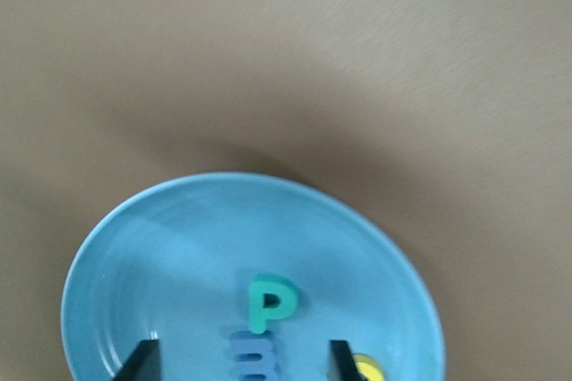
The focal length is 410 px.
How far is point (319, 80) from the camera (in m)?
0.188
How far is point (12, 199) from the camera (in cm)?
22.9
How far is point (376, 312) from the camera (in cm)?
20.9
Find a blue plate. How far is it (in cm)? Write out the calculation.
Position in the image: (166, 269)
Opposite edges: (61, 312), (436, 312)
Apparent span = 436 − 61 = 375 px
True span ≈ 18.7 cm
Distance from the camera = focal length × true span / apparent span = 410 × 18.7 / 375 = 20.4 cm
